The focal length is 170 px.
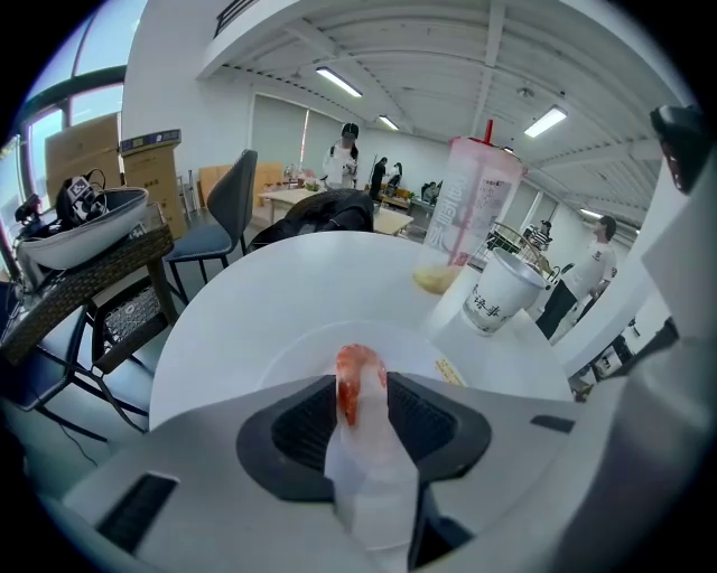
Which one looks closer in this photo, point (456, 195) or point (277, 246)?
point (456, 195)

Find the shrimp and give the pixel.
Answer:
(351, 366)

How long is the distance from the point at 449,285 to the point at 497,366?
0.121 metres

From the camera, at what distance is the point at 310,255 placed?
0.234 m

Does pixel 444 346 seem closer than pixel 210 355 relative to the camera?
No

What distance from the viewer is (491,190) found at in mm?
127

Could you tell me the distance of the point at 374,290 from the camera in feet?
0.676

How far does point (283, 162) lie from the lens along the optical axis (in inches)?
134.82

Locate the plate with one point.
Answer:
[294,350]

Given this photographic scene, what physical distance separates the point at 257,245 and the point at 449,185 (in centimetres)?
77.7

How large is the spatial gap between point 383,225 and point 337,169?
3.398 feet

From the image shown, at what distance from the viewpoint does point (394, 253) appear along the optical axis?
29.0 centimetres

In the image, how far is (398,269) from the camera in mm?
255

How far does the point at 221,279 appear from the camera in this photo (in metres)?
0.161

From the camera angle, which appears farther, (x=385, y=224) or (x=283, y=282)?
(x=385, y=224)

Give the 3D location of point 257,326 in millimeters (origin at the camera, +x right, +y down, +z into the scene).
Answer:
(-92, 33, 135)

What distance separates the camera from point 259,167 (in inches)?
110.12

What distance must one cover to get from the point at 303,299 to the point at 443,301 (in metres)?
0.177

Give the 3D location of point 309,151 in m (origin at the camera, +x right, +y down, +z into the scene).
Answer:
(-1.427, -3.860, 3.852)
